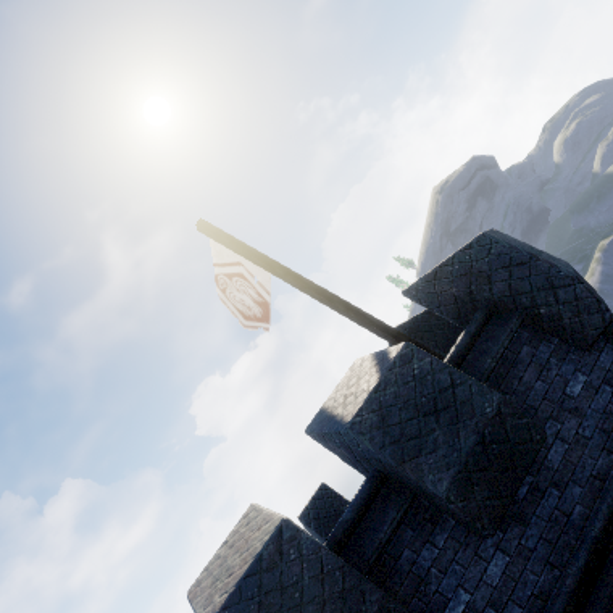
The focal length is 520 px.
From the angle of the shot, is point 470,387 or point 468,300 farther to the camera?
point 468,300

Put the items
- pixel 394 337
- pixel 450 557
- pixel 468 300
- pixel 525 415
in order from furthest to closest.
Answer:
pixel 394 337
pixel 468 300
pixel 525 415
pixel 450 557

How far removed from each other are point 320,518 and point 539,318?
1064cm

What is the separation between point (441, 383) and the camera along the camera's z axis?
242 inches

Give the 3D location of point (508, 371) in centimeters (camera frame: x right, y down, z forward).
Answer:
(243, 83, 681)

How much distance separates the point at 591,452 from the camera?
636 centimetres

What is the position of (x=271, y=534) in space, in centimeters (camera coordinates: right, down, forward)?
(-38, 238, 527)

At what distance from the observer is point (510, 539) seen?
5.85m

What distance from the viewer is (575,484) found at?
6.18m

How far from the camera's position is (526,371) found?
682 centimetres

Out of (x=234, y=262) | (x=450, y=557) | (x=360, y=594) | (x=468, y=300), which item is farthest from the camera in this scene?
(x=234, y=262)

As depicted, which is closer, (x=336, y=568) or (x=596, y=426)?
(x=336, y=568)

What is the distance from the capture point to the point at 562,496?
6.11m

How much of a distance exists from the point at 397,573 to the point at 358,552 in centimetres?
44

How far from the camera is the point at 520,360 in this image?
689cm

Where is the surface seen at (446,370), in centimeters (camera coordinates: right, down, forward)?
(155, 75, 622)

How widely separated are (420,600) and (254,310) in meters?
6.34

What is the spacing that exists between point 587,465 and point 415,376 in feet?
6.97

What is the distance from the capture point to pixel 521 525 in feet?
19.5

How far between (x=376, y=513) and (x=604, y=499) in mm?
2411

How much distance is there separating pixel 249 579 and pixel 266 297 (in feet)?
18.5

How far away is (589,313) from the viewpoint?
6.89 metres
